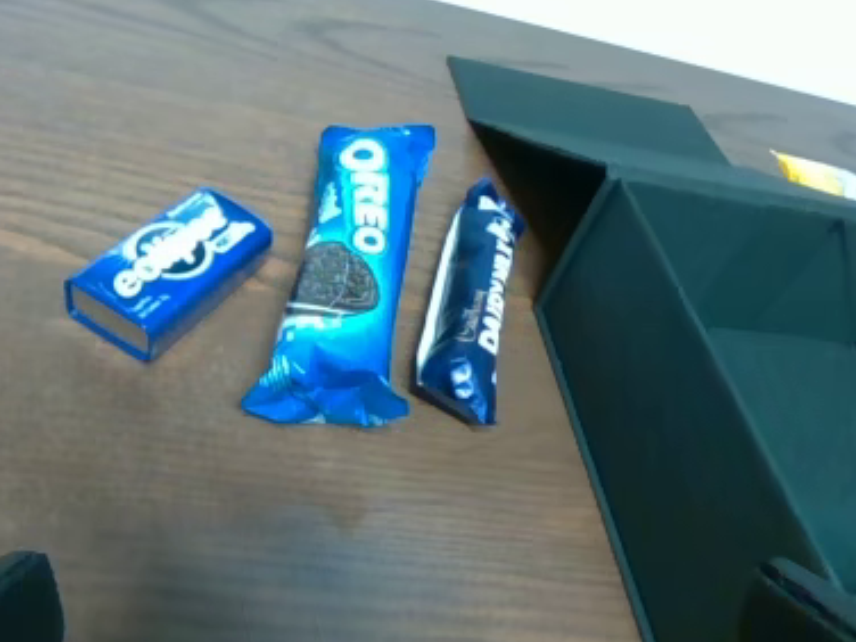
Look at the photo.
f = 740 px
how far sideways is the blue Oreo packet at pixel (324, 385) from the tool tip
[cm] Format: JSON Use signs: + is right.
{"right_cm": -2.3}
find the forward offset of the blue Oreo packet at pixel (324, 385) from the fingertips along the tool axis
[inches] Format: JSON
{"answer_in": 5.9}
